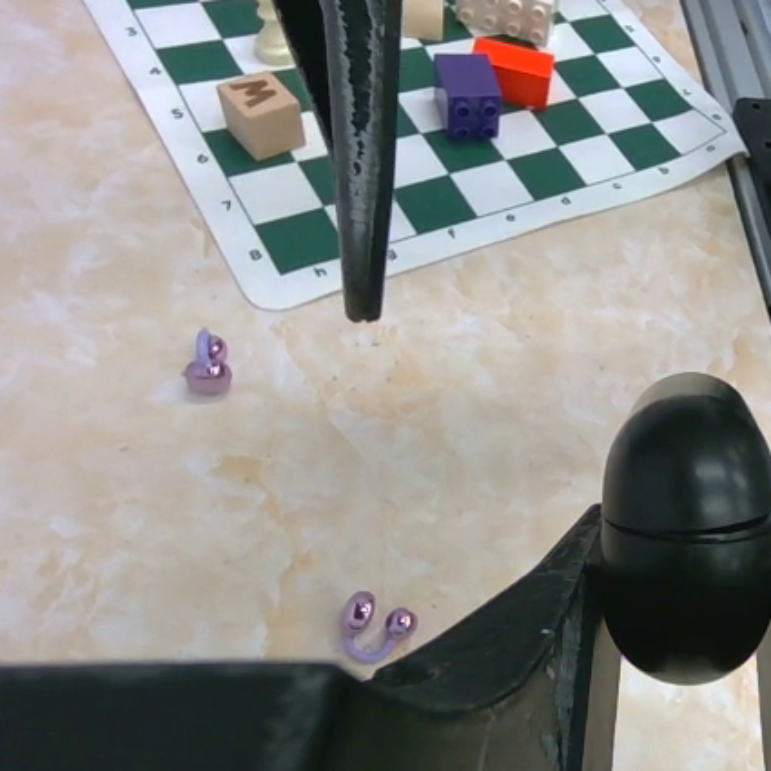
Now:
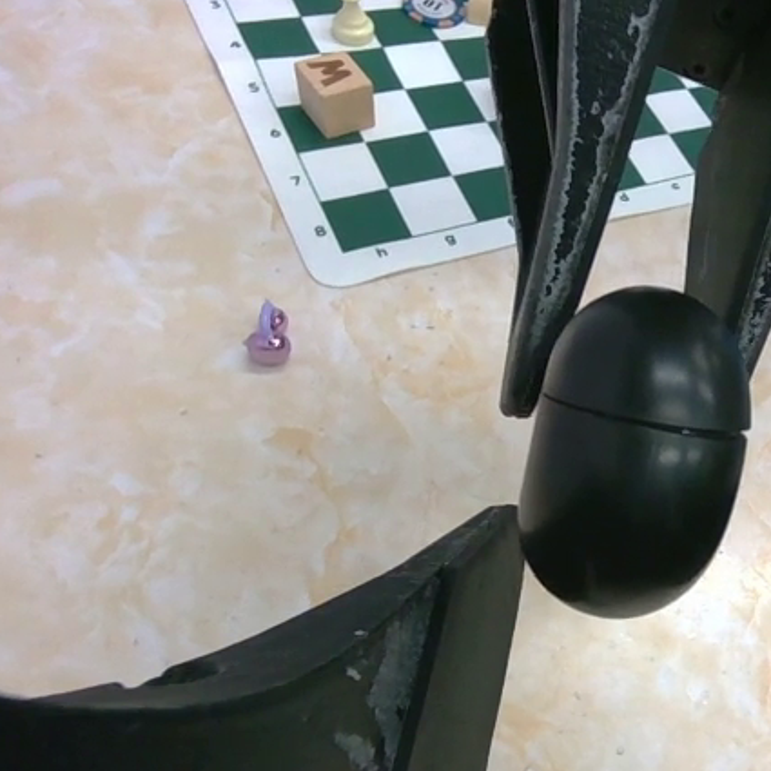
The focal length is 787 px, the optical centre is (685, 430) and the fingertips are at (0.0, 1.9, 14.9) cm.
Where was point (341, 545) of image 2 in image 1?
[297, 571]
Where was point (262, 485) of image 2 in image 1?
[210, 516]
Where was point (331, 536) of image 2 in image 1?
[285, 563]
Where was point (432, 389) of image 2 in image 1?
[381, 406]
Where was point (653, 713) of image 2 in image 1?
[626, 715]
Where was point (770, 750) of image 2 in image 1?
[747, 741]
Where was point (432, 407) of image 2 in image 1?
[382, 424]
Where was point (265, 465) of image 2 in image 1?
[212, 496]
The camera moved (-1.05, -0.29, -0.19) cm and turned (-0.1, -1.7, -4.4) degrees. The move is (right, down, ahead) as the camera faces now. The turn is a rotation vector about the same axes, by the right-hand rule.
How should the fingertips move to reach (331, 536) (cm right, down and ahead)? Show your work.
Same point in image 1: (285, 563)
Lens distortion: small
With the camera's turn undone = (285, 563) rotated by (0.1, 1.7, 4.4) degrees = (305, 530)
Shift in x = 305 - 331 = -26 px
Pixels from centre = 305 - 685 = -380 px
Depth = (focal length × move right - pixels from centre × move ahead) / shift = (787 × (-1.05) - (-380) × (-0.19)) / (-26) = (-826.35 - 72.2) / (-26) = -898.55 / (-26) = 34.6 cm
Right of the camera ≈ -15.7 cm
Down from the camera ≈ 4.7 cm
From the fingertips = (right, down, depth) - fingertips = (-15.7, 4.7, 34.6) - (0.0, 1.9, 14.9) = (-15.7, 2.8, 19.7) cm
Between the fingers? no
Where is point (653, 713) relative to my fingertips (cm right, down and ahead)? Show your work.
Same point in image 1: (626, 715)
Lens distortion: small
With the camera's turn undone = (626, 715) rotated by (0.1, 1.7, 4.4) degrees = (628, 708)
Shift in x = 628 - 653 = -25 px
Pixels from centre = 628 - 685 = -57 px
Depth = (focal length × move right - pixels from centre × move ahead) / shift = (787 × (-1.05) - (-57) × (-0.19)) / (-25) = (-826.35 - 10.83) / (-25) = -837.18 / (-25) = 33.5 cm
Right of the camera = (x - centre x) × depth / focal length = (653 - 685) × 33.5 / 787 = -1.4 cm
Down from the camera = (y - centre y) × depth / focal length = (713 - 430) × 33.5 / 787 = 12.0 cm
From the fingertips = (right, down, depth) - fingertips = (-1.4, 12.0, 33.5) - (0.0, 1.9, 14.9) = (-1.4, 10.1, 18.6) cm
Between the fingers? no
